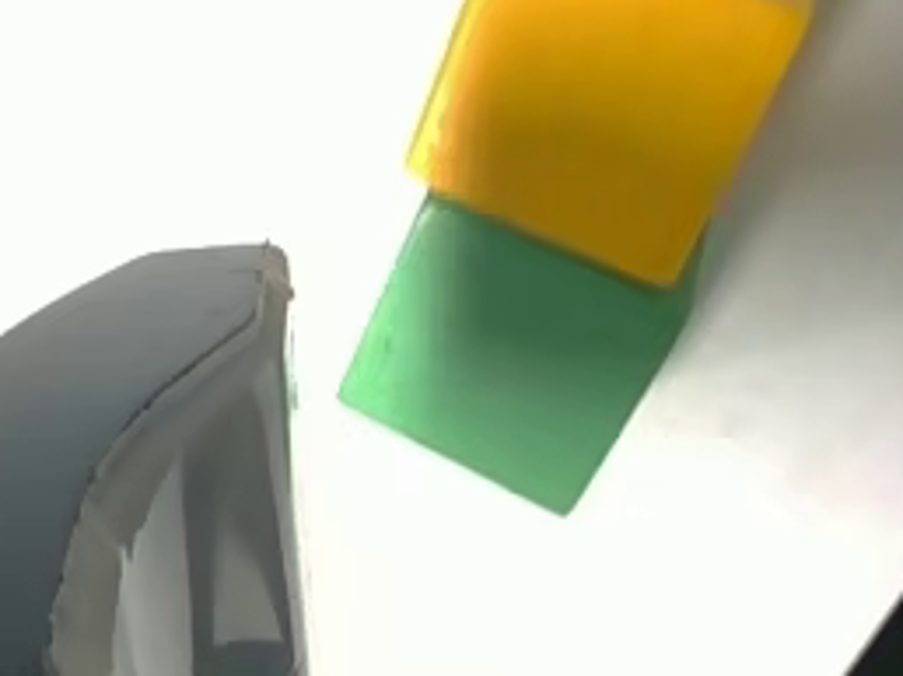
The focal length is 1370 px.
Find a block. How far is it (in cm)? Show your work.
Pixel: (638, 15)
Edges: (468, 6), (755, 126)
Size in the image = √((755 - 468)² + (126 - 6)²) = 311 px
Physical size ≈ 3.9 cm
Distance from the camera = focal length × physical size / size in the image = 1370 × 3.9 / 311 = 17.2 cm
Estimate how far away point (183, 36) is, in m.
0.236
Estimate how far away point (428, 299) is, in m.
0.202
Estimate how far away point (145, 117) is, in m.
0.246
